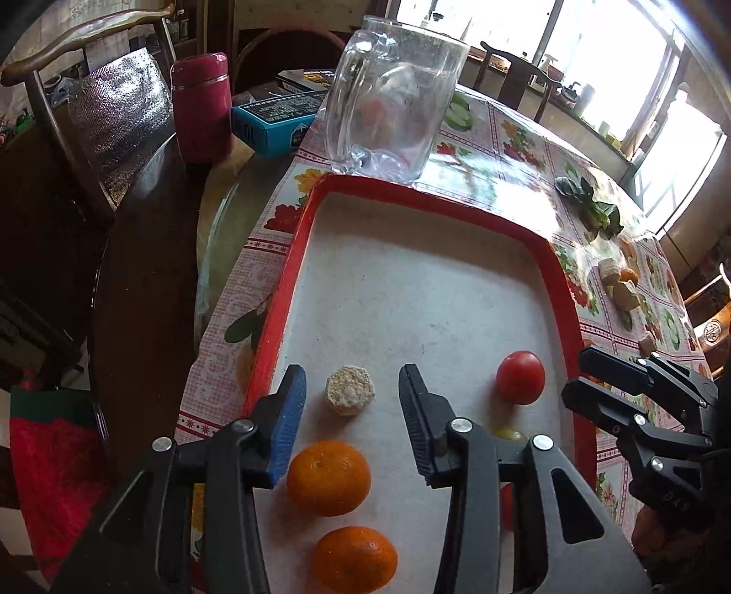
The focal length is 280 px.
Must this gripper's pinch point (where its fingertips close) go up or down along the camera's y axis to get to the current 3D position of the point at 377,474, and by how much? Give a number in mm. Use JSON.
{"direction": "down", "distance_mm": 53}

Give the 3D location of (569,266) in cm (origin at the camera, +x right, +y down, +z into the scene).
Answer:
(24.2, -3.8, 24.1)

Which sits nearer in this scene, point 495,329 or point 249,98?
point 495,329

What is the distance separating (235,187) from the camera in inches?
8.53

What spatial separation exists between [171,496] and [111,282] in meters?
0.22

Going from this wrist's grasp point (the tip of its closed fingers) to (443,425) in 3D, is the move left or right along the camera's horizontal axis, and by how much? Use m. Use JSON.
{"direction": "right", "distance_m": 0.029}

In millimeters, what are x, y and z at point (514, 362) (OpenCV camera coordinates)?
(95, 36, 141)

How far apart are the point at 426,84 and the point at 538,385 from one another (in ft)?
0.69

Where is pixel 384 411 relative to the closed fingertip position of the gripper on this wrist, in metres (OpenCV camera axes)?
(0.018, 0.023, 0.009)

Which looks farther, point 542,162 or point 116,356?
point 542,162

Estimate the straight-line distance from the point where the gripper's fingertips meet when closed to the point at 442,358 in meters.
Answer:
0.06

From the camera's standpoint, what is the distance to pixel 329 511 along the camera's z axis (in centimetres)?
9.0

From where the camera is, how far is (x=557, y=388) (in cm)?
16.1

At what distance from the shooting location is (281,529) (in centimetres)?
9.8

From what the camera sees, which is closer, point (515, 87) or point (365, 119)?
point (365, 119)

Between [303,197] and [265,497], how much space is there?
209 mm

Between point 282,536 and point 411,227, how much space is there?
216mm

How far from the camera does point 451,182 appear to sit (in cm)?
27.0

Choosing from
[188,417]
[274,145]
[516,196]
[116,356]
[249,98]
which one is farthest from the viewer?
[249,98]

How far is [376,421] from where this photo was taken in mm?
136

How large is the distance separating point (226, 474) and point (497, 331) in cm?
18.2

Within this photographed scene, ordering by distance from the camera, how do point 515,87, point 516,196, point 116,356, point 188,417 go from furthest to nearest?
1. point 515,87
2. point 516,196
3. point 116,356
4. point 188,417

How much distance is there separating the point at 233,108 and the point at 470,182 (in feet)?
0.91

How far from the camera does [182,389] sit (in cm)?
14.9

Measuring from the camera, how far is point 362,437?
131 millimetres

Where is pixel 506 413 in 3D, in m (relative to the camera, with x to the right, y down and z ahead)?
(0.098, 0.071, 0.147)

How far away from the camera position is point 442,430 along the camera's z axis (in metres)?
0.08
